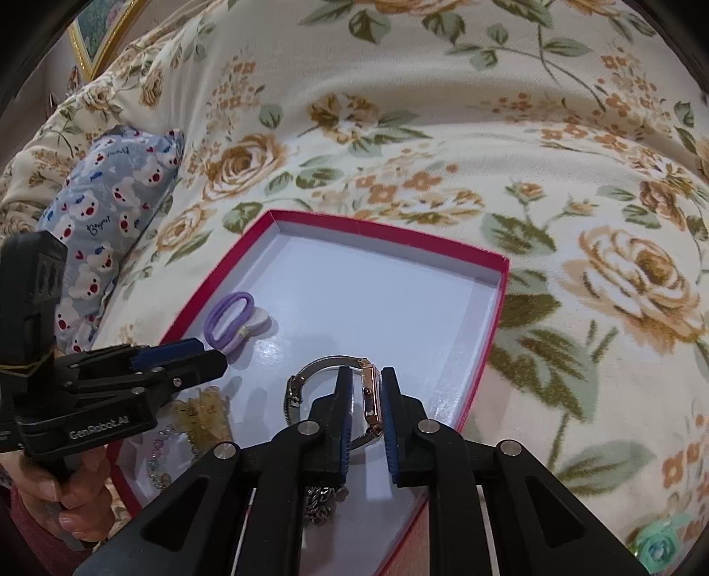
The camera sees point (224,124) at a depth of 0.36 m.
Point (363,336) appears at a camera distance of 0.17 m.
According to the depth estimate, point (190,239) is 0.35 m from the camera.
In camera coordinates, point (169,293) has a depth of 0.29 m.
